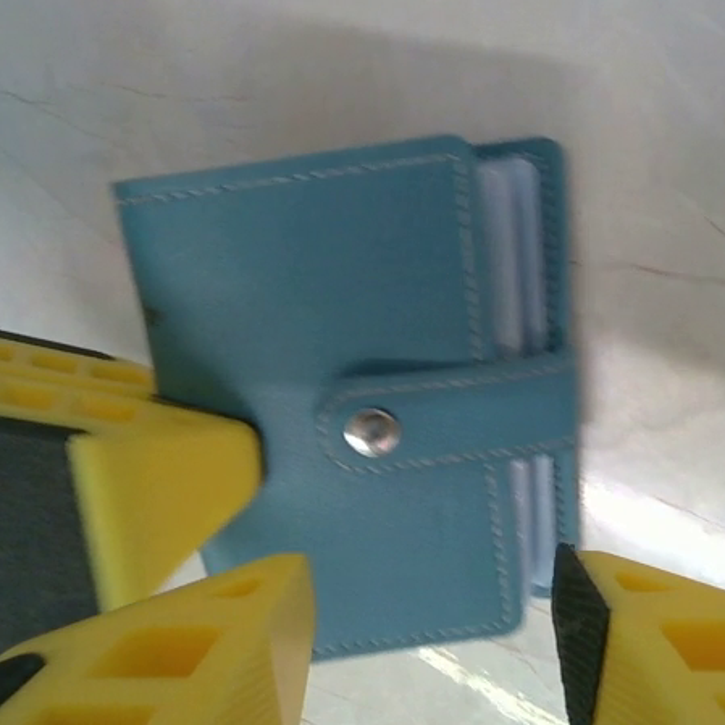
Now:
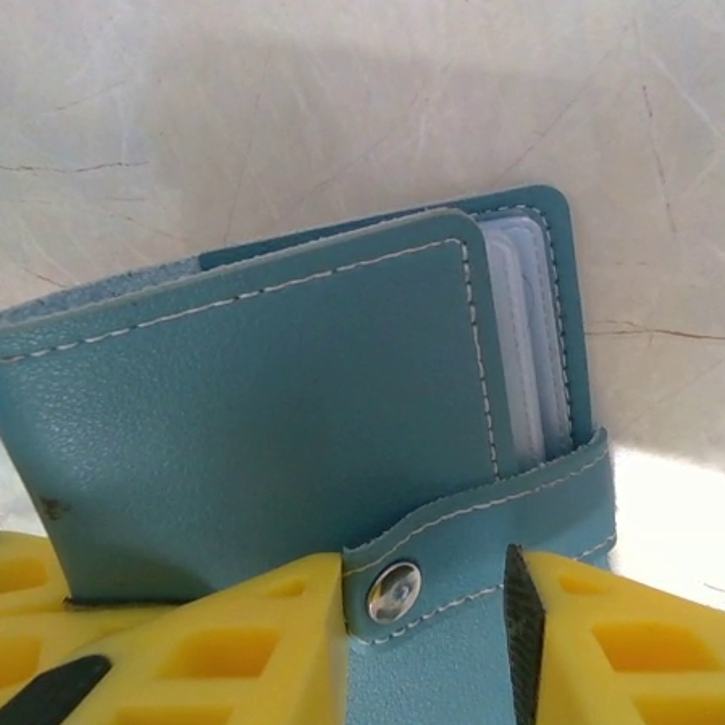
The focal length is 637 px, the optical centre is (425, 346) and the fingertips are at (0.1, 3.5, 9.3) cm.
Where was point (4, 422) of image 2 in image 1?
[132, 247]
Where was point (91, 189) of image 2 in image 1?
[204, 116]
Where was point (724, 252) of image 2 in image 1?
[692, 204]
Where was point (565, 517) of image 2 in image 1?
[532, 410]
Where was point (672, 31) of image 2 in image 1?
[665, 21]
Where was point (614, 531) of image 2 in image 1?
[576, 437]
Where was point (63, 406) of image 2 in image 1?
[172, 240]
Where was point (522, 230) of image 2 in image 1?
[522, 169]
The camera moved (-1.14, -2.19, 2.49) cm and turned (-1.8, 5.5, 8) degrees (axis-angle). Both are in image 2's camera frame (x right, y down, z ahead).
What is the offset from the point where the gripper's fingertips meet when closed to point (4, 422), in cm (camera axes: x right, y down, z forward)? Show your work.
Same point in image 1: (132, 247)
Lens distortion: small
With the camera's turn undone = (132, 247) rotated by (1.8, -5.5, -8) degrees = (40, 269)
Parallax in y = 269 - 422 = -153 px
Pixels from centre = 269 - 346 = -77 px
Depth = (focal length * move down - pixels from centre * move ahead) / parallax = (637 * (-2.19) - (-77) * 2.49) / (-153) = (-1395.03 - (-191.73)) / (-153) = -1203.3 / (-153) = 7.9 cm
Right of the camera = (x - centre x) * depth / focal length = (4 - 425) * 7.9 / 637 = -5.2 cm
Down from the camera = (y - centre y) * depth / focal length = (422 - 346) * 7.9 / 637 = 0.9 cm
From the fingertips = (right, down, depth) - fingertips = (-5.2, 0.9, 7.9) - (0.1, 3.5, 9.3) = (-5.3, -2.6, -1.4) cm
If I closed now, would that point be between the fingertips? no
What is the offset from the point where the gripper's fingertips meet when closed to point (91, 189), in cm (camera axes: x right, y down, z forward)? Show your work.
Same point in image 1: (204, 116)
Lens distortion: small
With the camera's turn undone = (204, 116) rotated by (1.8, -5.5, -8) degrees = (97, 122)
Parallax in y = 122 - 189 = -67 px
Pixels from centre = 122 - 346 = -224 px
Depth = (focal length * move down - pixels from centre * move ahead) / parallax = (637 * (-2.19) - (-224) * 2.49) / (-67) = (-1395.03 - (-557.76)) / (-67) = -837.27 / (-67) = 12.5 cm
Right of the camera = (x - centre x) * depth / focal length = (91 - 425) * 12.5 / 637 = -6.6 cm
Down from the camera = (y - centre y) * depth / focal length = (189 - 346) * 12.5 / 637 = -3.1 cm
From the fingertips = (right, down, depth) - fingertips = (-6.6, -3.1, 12.5) - (0.1, 3.5, 9.3) = (-6.7, -6.6, 3.2) cm
If I closed now, would that point be between the fingertips? no
